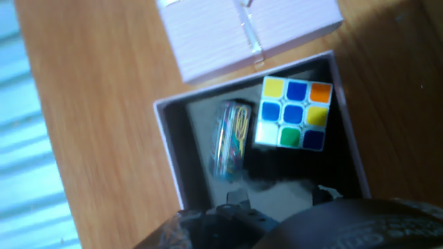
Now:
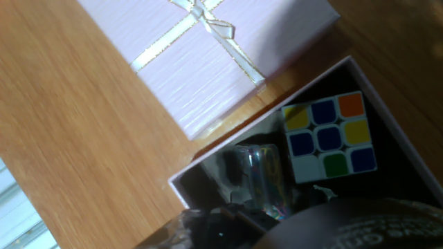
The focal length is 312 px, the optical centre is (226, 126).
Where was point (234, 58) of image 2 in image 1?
[243, 24]
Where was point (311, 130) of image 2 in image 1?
[282, 103]
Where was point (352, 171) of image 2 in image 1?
[301, 146]
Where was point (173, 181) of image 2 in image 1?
[157, 105]
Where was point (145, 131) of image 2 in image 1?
[150, 64]
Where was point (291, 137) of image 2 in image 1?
[264, 103]
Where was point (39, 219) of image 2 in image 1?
[39, 109]
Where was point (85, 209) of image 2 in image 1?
[80, 112]
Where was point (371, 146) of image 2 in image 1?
[324, 131]
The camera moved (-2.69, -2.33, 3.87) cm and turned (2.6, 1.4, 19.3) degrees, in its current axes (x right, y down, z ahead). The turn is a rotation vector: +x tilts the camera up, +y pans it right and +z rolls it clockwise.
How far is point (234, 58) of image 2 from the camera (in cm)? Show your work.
Match in image 1: (243, 24)
Lens distortion: small
Corrected for the turn = (243, 24) rotated by (-2.6, -1.4, -19.3) degrees = (203, 41)
Shift in x = 203 - 234 = -31 px
Pixels from centre = 203 - 226 = -23 px
Depth = (focal length · move right - pixels from centre · move ahead) / shift = (312 · (-2.69) - (-23) · 3.87) / (-31) = (-839.28 - (-89.01)) / (-31) = -750.27 / (-31) = 24.2 cm
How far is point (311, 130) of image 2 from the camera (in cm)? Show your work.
Match in image 1: (282, 103)
Lens distortion: small
Corrected for the turn = (282, 103) rotated by (-2.6, -1.4, -19.3) degrees = (266, 101)
Shift in x = 266 - 311 = -45 px
Pixels from centre = 266 - 226 = 40 px
Depth = (focal length · move right - pixels from centre · move ahead) / shift = (312 · (-2.69) - 40 · 3.87) / (-45) = (-839.28 - 154.8) / (-45) = -994.08 / (-45) = 22.1 cm
